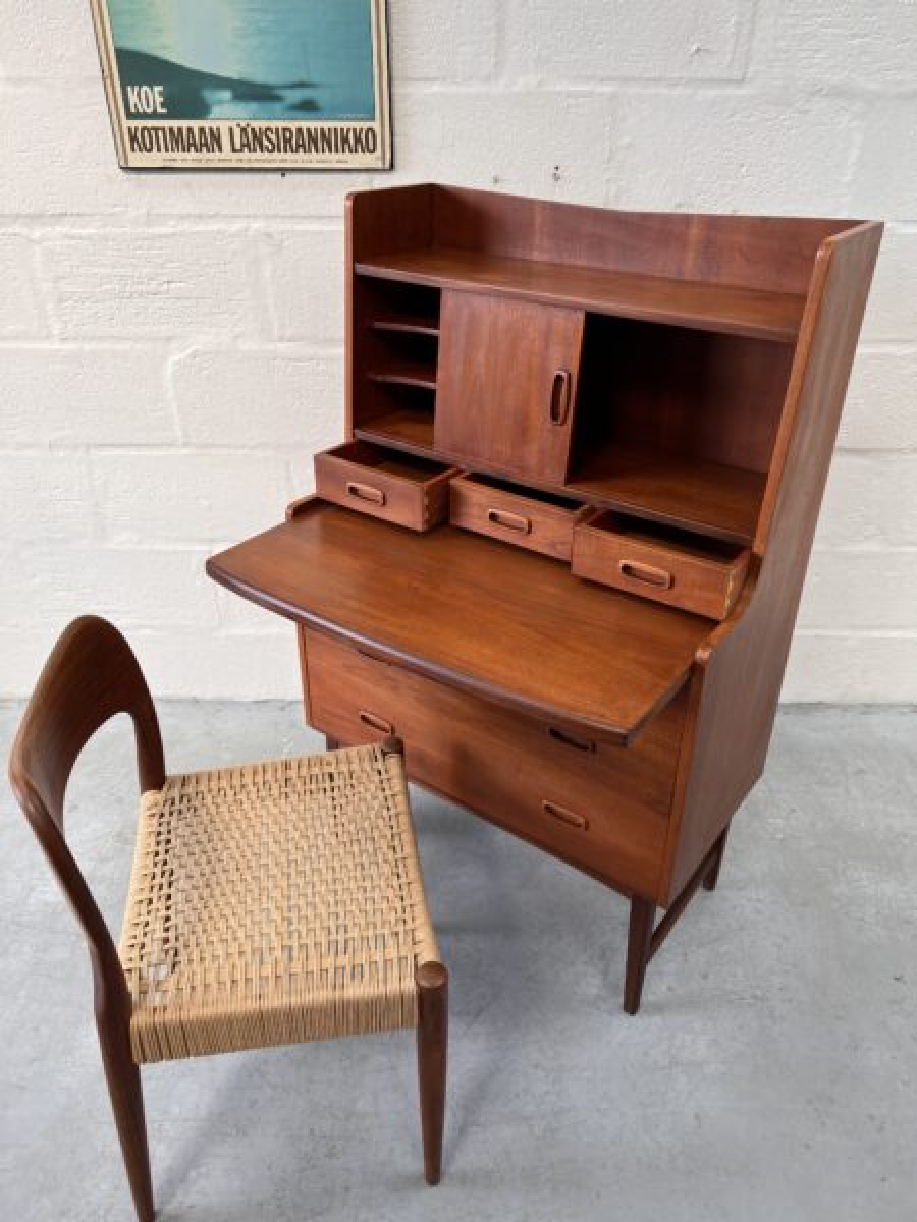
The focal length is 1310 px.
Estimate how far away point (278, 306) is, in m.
2.566
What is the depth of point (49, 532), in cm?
284.8
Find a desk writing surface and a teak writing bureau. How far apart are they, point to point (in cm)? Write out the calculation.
Desk writing surface: pixel (473, 616), depth ≈ 193.4 cm
Teak writing bureau: pixel (569, 516), depth ≈ 203.4 cm
Difference in the image plane ≈ 21.5 cm
Depth difference = 203.4 - 193.4 = 10.0 cm
Straight-line distance = √(difference in the image plane² + depth difference²) = √(21.5² + 10.0²) = 23.7 cm
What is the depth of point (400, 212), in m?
2.179
